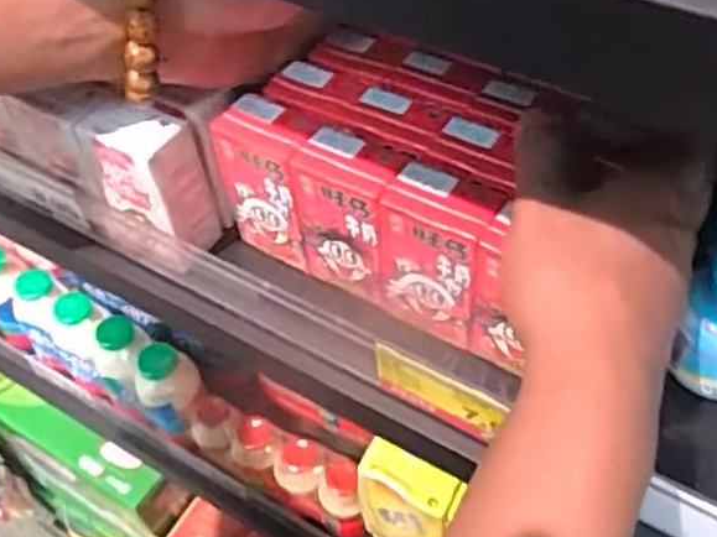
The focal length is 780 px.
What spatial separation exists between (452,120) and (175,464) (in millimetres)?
498

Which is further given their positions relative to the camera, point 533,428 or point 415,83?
point 415,83

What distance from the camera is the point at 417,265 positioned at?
1.215 feet

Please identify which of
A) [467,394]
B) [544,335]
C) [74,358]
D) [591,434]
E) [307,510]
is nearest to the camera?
[591,434]

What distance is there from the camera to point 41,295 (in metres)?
0.740

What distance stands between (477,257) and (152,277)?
0.196 metres

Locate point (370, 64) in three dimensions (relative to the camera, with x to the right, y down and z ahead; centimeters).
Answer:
(0.7, -10.7, 41.3)

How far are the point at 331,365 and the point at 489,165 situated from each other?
0.130 m

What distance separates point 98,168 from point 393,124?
158 mm

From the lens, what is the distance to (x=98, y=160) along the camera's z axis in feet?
1.353

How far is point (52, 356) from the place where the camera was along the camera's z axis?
778mm

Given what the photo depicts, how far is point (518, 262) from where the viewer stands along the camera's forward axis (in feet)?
0.921

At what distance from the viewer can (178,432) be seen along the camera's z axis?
2.352 feet

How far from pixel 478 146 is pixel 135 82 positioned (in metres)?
0.159

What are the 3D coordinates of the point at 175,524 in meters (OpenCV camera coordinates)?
(-0.216, 0.302, 0.936)

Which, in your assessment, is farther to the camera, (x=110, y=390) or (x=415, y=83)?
(x=110, y=390)

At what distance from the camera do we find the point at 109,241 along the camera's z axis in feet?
1.495

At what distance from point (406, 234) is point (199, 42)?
5.23 inches

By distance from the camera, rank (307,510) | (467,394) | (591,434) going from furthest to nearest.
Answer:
1. (307,510)
2. (467,394)
3. (591,434)

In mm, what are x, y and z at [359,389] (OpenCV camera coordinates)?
(1, 61, 396)

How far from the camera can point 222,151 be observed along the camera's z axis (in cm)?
40.1

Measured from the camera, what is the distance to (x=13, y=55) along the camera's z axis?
0.335m

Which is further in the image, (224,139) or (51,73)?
(224,139)
